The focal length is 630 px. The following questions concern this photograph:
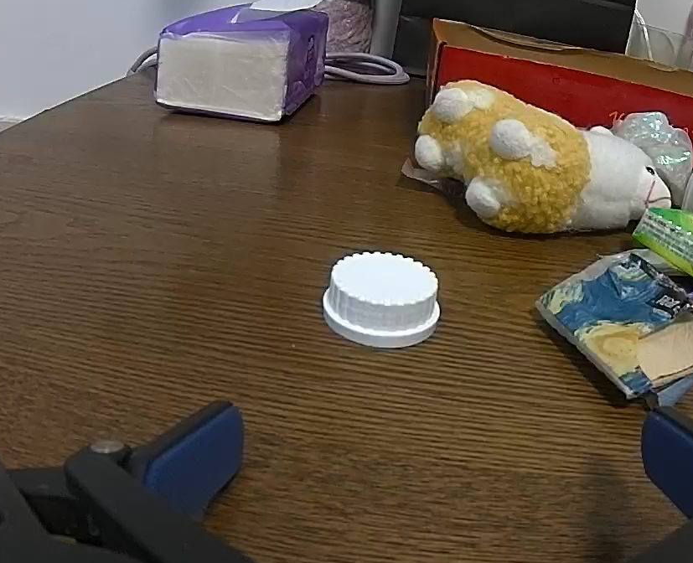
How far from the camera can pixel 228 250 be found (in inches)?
10.15

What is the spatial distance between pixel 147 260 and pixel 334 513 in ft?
0.464

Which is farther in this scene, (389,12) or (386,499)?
(389,12)

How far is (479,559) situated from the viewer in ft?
0.438

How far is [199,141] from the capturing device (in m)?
0.383

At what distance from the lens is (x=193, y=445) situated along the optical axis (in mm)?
120

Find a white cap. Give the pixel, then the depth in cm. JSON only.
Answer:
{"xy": [380, 300], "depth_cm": 20.5}

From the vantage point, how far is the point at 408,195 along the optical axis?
1.088ft

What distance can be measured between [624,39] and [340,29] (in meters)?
0.316

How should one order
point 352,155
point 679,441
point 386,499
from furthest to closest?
point 352,155
point 386,499
point 679,441

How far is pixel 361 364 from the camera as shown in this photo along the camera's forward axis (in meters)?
0.197

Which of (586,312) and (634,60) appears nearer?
(586,312)

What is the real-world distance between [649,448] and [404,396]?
78 millimetres

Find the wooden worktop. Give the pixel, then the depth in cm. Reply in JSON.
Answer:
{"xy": [29, 241], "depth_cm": 24.8}

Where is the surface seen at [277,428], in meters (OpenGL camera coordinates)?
(-0.020, -0.040, -0.169)

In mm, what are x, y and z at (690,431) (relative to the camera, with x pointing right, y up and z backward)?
(68, -31, -109)

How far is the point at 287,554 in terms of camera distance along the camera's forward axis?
133mm

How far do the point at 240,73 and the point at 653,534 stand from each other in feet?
1.231

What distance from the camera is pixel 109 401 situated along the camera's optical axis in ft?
0.560
